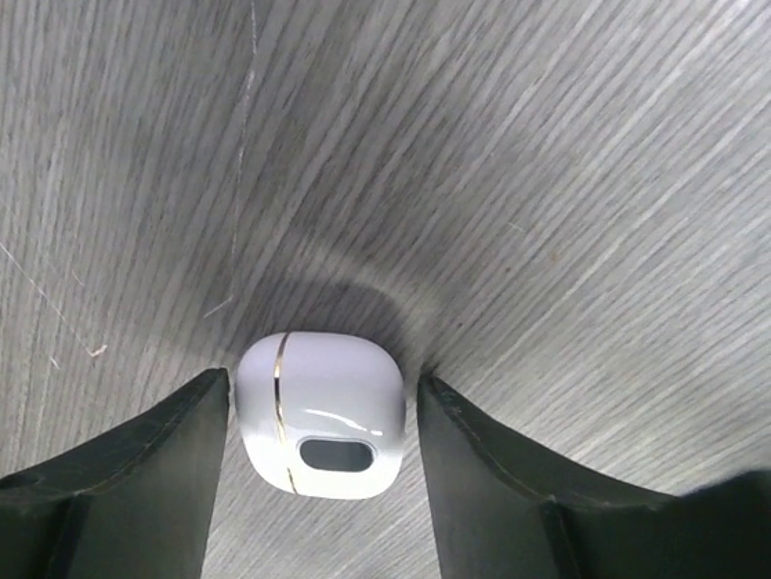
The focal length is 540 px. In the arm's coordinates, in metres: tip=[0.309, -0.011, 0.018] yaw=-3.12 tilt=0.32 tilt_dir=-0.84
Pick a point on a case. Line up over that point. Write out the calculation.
Case: pixel (318, 413)
Going straight down, the gripper lands at: (320, 392)
Error right in the image ≈ 0.003 m
Error up in the image ≈ 0.009 m, ignoring height (the point only appears below the landing spot because of the viewpoint)
Image right, in the arm's axes = (cos(yaw), sin(yaw)) = (cos(-3.12), sin(-3.12)) = (-1.000, -0.022)
Image up, in the arm's axes = (-sin(yaw), cos(yaw)) = (0.022, -1.000)
Move = error right * image right + error up * image up = 0.003 * (-1.000, -0.022) + 0.009 * (0.022, -1.000) = (-0.003, -0.009) m
Goal = tip + move = (0.309, -0.011) + (-0.003, -0.009) = (0.306, -0.020) m
Distance to move = sqrt((-0.003)^2 + (-0.009)^2) = 0.009 m
Lined up already (within 0.02 m)? 0.009 < 0.02, so yes
